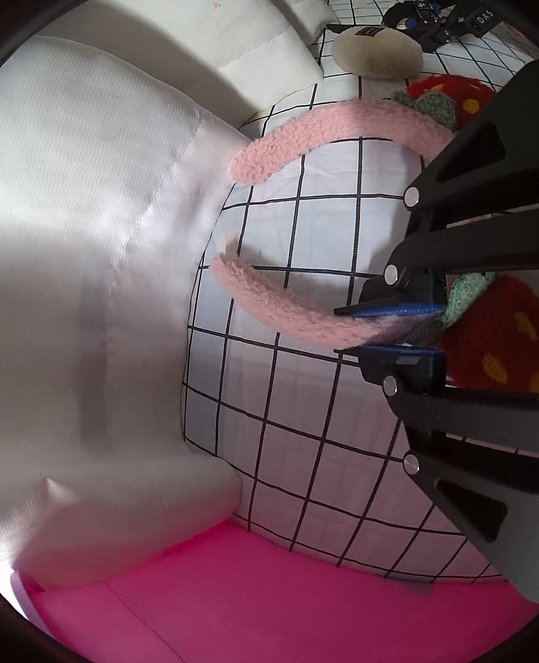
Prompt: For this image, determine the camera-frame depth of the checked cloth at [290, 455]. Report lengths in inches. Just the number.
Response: 5.7

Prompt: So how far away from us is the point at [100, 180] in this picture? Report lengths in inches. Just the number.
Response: 3.2

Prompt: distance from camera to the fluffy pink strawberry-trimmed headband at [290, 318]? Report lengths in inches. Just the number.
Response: 4.8

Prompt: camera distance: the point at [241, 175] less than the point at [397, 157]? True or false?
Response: false

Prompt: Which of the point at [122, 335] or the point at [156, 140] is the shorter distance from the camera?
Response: point at [156, 140]

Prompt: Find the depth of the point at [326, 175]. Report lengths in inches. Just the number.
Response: 5.4

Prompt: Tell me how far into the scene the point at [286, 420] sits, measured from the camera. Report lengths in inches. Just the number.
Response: 5.8

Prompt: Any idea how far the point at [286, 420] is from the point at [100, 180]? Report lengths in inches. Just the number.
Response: 6.6

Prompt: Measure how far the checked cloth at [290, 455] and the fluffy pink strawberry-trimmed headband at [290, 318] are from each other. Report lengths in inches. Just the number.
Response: 3.4

